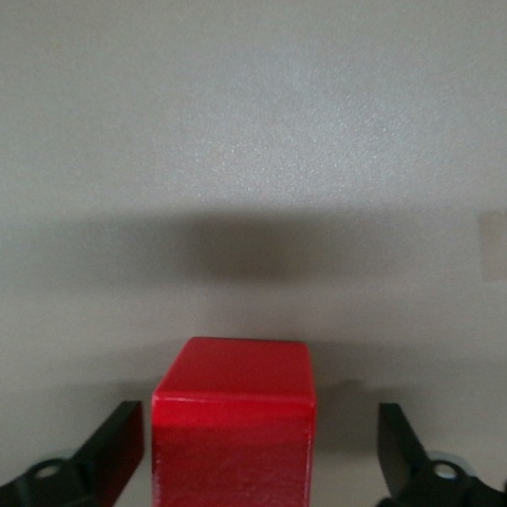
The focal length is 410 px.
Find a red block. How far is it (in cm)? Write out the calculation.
Location: (236, 404)
Edges: (152, 422), (314, 422)
Size in the image = 314 − 152 = 162 px
Actual size ≈ 4.7 cm
Depth = focal length × actual size / size in the image = 410 × 4.7 / 162 = 11.9 cm
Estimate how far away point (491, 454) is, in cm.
17.0
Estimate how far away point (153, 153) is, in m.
0.150
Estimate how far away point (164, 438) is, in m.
0.119
